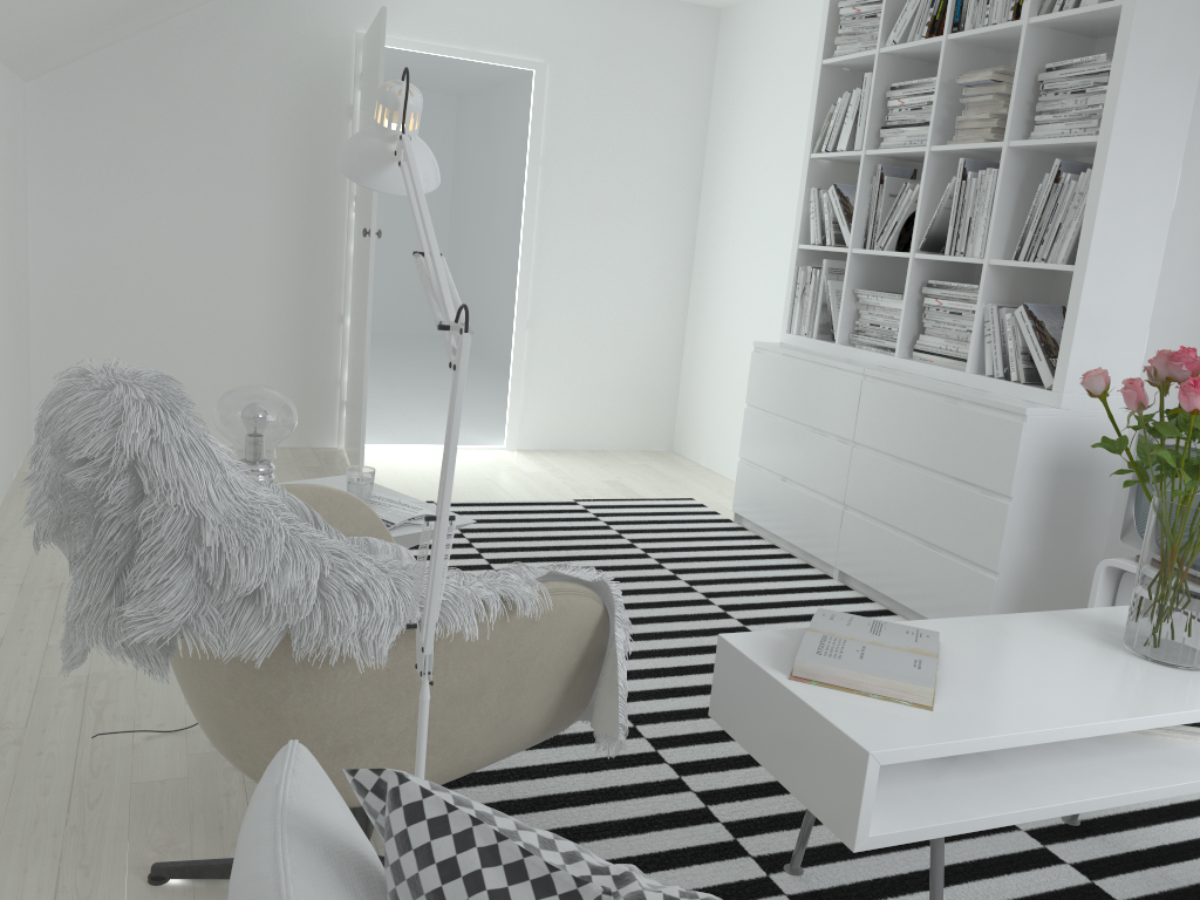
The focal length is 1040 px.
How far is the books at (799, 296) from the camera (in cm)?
452.4
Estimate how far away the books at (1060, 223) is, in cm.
327.2
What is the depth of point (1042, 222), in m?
3.298
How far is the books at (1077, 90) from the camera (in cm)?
322.7
